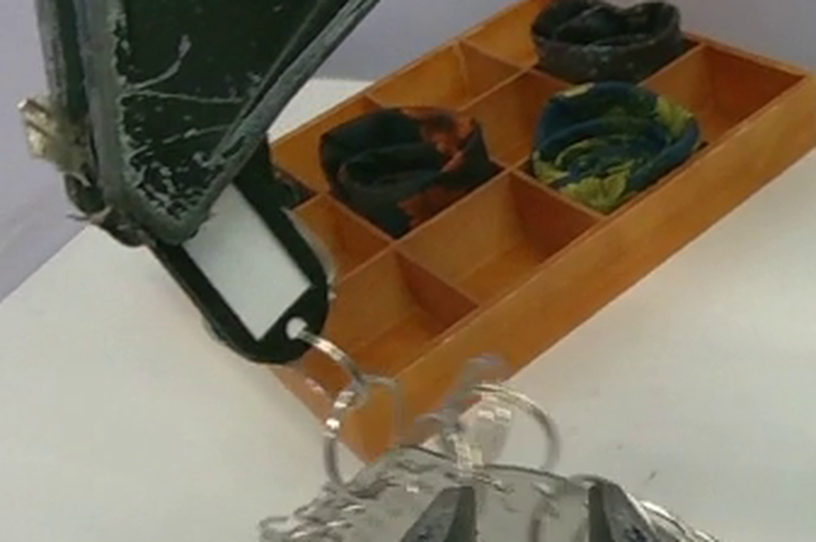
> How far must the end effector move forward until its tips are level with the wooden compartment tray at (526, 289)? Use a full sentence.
Along the gripper's pointing direction, the wooden compartment tray at (526, 289) lies ahead of the fingertips by 0.263 metres.
